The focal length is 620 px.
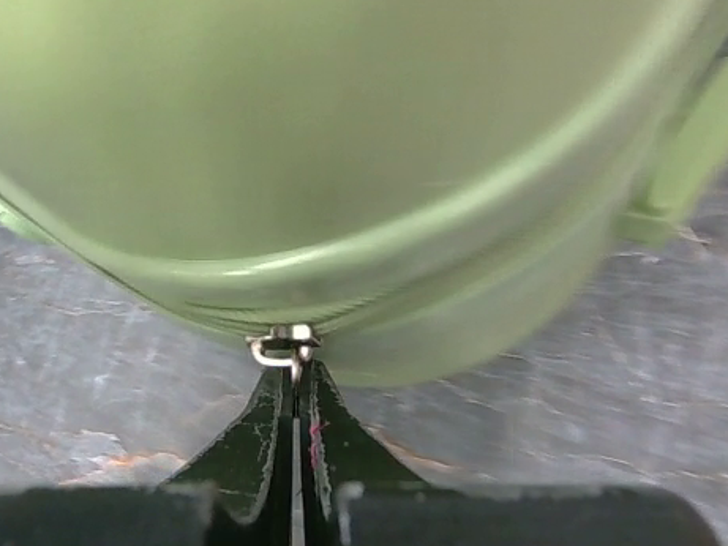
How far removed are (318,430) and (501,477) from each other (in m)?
0.135

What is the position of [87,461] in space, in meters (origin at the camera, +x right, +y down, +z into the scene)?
(-0.119, 0.081, 0.254)

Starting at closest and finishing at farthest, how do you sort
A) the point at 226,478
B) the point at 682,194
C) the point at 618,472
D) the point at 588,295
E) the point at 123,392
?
the point at 226,478 < the point at 682,194 < the point at 618,472 < the point at 588,295 < the point at 123,392

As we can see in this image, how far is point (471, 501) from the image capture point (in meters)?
0.034

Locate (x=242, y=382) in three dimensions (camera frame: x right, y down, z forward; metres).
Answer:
(-0.050, 0.045, 0.251)

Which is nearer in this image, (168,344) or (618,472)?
(618,472)

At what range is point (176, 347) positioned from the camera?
266 millimetres

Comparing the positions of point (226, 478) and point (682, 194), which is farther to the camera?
point (682, 194)

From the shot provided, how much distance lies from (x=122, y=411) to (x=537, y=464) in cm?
17.0

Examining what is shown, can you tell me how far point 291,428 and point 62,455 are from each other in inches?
8.05

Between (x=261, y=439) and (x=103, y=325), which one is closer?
(x=261, y=439)

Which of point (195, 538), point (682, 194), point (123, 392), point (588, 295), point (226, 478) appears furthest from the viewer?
point (123, 392)

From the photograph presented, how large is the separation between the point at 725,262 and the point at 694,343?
3.2 centimetres

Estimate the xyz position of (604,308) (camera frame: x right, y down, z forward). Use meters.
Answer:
(0.086, 0.013, 0.229)

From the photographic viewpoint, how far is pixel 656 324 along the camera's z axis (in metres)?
0.223

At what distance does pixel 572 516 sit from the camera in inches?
1.33

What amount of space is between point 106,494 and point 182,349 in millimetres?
242

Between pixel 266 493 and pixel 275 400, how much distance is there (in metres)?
0.041

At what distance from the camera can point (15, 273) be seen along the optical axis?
1.006ft

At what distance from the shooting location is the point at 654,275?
9.04 inches

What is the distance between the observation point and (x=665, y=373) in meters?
0.215

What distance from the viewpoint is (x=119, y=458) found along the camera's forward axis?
0.251 m

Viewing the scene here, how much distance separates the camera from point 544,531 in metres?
0.033
